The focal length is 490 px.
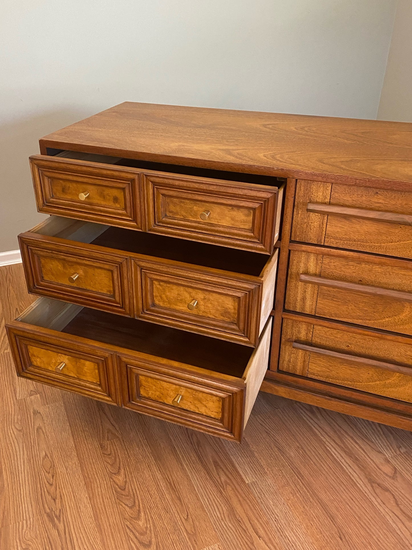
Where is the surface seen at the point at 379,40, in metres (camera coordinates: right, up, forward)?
(0.60, 0.81, 1.69)

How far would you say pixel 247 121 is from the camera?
120 cm

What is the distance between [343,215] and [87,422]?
765mm

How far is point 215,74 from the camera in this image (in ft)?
5.40

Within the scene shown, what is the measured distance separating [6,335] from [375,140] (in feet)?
3.72

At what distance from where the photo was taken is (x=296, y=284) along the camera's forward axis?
101 centimetres

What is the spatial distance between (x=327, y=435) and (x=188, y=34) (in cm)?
126

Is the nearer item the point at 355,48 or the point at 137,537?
the point at 137,537

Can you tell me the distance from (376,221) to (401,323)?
0.72 feet

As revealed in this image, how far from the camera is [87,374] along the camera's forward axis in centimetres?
105

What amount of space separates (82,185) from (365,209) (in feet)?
1.78

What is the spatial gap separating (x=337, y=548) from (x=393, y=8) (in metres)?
1.64

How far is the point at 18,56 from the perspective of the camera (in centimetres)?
149

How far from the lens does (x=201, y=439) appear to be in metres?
1.15

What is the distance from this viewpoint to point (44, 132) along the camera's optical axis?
5.34 feet

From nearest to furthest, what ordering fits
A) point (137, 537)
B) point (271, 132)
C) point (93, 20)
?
point (137, 537) < point (271, 132) < point (93, 20)

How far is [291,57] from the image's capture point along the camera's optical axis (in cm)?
167

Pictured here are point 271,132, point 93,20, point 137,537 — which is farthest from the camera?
point 93,20

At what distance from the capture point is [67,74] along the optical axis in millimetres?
1557

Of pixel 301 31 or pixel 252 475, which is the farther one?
pixel 301 31

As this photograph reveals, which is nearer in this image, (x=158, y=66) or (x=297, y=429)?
(x=297, y=429)

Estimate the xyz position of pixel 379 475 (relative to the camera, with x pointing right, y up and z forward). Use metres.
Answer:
(0.37, -0.43, 1.06)

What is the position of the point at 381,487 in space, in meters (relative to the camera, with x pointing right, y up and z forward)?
(0.37, -0.45, 1.03)
